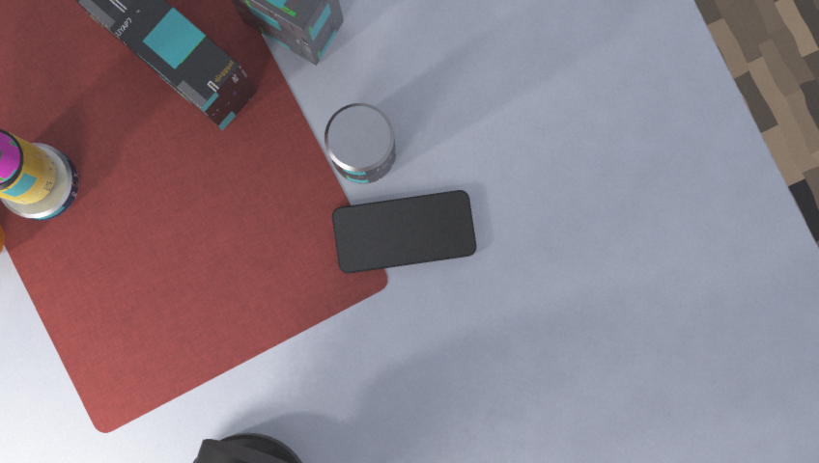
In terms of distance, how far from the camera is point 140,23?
4.189 ft

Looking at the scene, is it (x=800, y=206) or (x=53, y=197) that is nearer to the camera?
(x=53, y=197)

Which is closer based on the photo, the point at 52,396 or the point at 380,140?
the point at 380,140

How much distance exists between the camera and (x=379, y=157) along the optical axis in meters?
1.295

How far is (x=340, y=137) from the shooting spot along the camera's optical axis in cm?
129.7

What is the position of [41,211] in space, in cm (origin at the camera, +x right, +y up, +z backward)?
(-41.0, 2.2, -136.8)

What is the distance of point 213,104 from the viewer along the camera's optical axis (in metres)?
1.300

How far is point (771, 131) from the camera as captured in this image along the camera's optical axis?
2.157m

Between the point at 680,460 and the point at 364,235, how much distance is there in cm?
43.4

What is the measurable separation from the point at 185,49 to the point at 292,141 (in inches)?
7.32

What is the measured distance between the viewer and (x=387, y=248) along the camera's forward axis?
138.8cm

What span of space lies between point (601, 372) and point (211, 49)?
0.557 m

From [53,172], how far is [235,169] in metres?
0.200

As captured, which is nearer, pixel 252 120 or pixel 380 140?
pixel 380 140

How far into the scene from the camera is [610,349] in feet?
4.545

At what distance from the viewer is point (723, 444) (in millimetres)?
1375

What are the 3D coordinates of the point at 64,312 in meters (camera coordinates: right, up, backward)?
(-0.391, -0.091, -1.393)

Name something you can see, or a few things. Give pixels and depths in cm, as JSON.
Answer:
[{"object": "can", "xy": [360, 143], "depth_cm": 129.6}]
